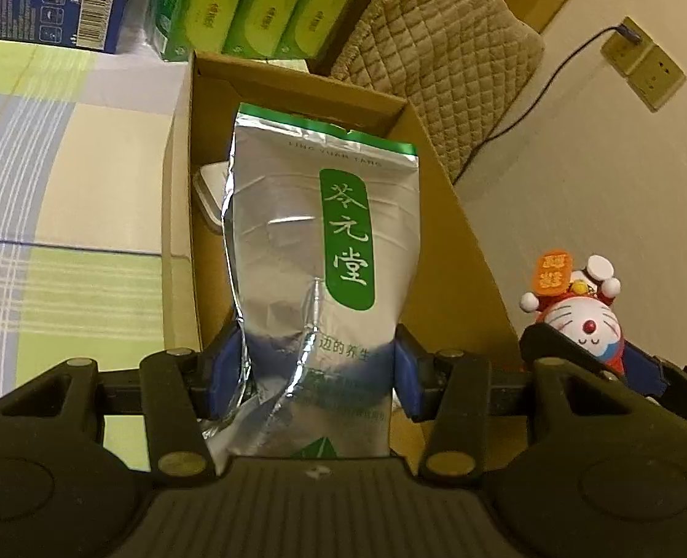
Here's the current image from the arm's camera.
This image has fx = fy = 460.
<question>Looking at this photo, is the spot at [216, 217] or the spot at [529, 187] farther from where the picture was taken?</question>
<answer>The spot at [529, 187].</answer>
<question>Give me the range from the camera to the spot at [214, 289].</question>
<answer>~14.5 inches.</answer>
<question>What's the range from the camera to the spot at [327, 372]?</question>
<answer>~5.2 inches.</answer>
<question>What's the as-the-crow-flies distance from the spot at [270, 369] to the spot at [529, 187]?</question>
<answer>~32.9 inches.</answer>
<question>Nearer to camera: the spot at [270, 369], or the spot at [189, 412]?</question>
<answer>The spot at [189, 412].</answer>
